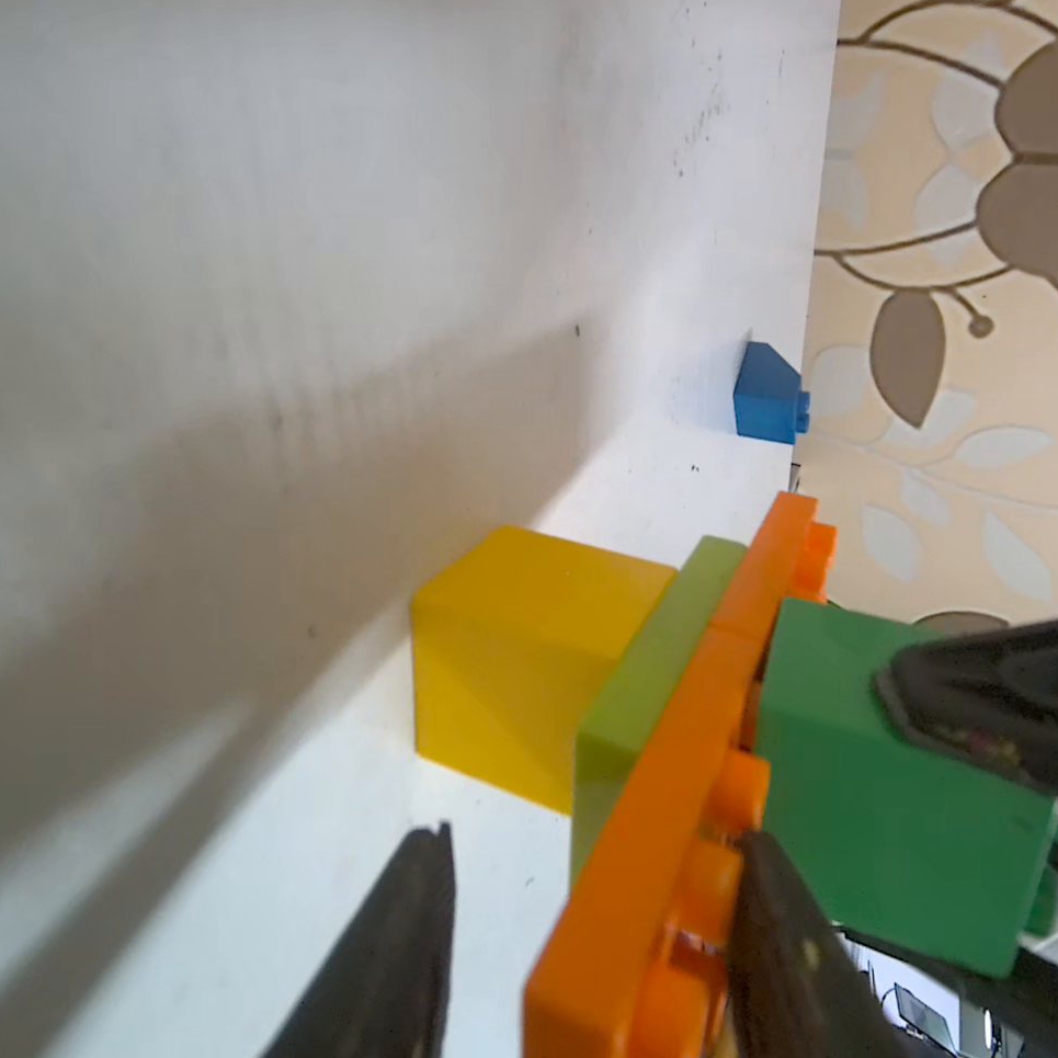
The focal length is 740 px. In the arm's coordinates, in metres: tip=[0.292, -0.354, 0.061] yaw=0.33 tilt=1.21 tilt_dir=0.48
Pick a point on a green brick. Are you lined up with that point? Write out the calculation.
Green brick: at (897, 809)
Going straight down, the gripper lands at: (324, 778)
Offset right in the image ≈ 0.022 m
Offset up in the image ≈ 0.002 m
Image right, in the arm's axes = (cos(yaw), sin(yaw)) = (cos(0.33), sin(0.33)) = (0.946, 0.324)
Image up, in the arm's axes = (-sin(yaw), cos(yaw)) = (-0.324, 0.946)
Move = offset right × image right + offset up × image up = 0.022 × (0.946, 0.324) + 0.002 × (-0.324, 0.946) = (0.020, 0.009) m
Goal = tip + move = (0.292, -0.354) + (0.020, 0.009) = (0.312, -0.345) m
Length of the move = √(0.020² + 0.009²) = 0.022 m
Lined up (within 0.02 m)? 0.022 ≥ 0.02, so no
